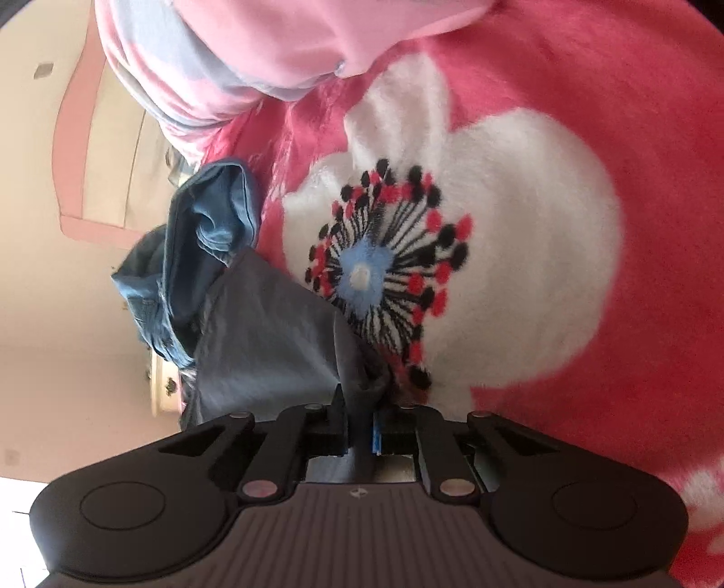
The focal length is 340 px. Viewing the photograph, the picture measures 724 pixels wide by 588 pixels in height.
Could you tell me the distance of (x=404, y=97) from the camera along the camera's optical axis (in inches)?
5.53

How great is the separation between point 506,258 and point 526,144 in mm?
38

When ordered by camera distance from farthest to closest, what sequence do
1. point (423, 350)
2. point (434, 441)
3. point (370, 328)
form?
point (370, 328)
point (423, 350)
point (434, 441)

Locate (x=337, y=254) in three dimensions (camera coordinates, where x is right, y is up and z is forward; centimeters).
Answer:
(-1.3, 3.3, 18.7)

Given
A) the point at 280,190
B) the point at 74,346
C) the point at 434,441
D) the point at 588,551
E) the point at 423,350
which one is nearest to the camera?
the point at 588,551

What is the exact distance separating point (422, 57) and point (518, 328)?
5.11 inches

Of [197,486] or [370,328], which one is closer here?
[197,486]

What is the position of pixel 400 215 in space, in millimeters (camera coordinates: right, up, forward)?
(17, 43, 145)

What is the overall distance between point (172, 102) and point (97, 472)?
0.383m

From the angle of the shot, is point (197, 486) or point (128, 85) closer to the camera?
point (197, 486)

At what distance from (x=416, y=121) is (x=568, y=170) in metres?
0.082

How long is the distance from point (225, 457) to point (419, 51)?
17.8 cm

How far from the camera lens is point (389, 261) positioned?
149 millimetres

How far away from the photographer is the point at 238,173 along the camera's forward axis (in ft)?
0.994

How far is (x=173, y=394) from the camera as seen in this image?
1302 millimetres

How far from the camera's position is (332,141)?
202 mm

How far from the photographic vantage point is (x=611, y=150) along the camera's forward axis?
0.212 ft

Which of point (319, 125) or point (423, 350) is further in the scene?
point (319, 125)

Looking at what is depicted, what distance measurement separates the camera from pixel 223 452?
6.7 cm

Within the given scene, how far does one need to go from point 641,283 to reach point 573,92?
0.061 metres

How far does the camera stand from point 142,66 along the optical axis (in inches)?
7.88

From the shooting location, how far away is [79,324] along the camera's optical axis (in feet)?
4.105

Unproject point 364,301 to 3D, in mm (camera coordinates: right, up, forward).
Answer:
(2, 5, 162)
